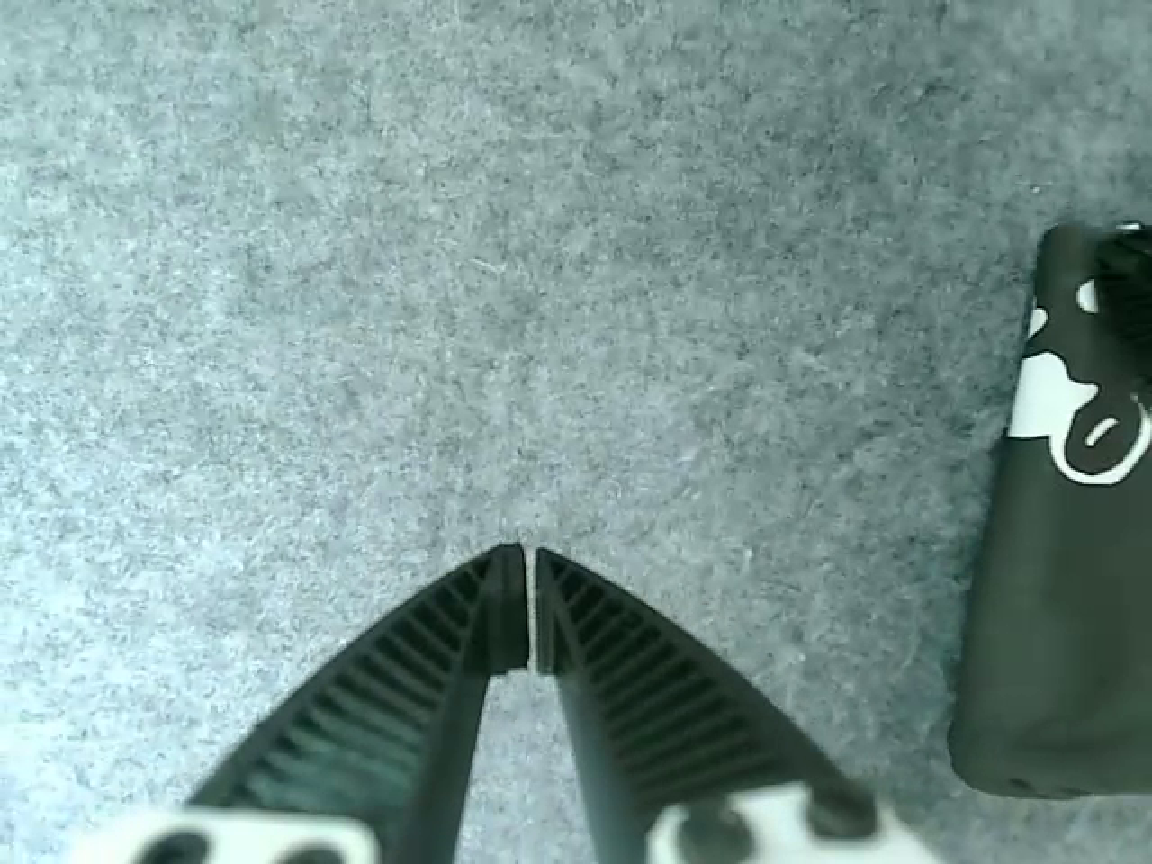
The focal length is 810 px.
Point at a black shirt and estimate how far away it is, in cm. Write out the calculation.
Location: (1061, 596)
Opposite edges: (1050, 229), (1050, 798)
Apparent span = 798 − 229 = 569 px
True span ≈ 16.3 cm
Depth = focal length × true span / apparent span = 810 × 16.3 / 569 = 23.2 cm
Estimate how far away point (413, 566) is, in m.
0.238
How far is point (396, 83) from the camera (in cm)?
20.8
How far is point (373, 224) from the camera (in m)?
0.216
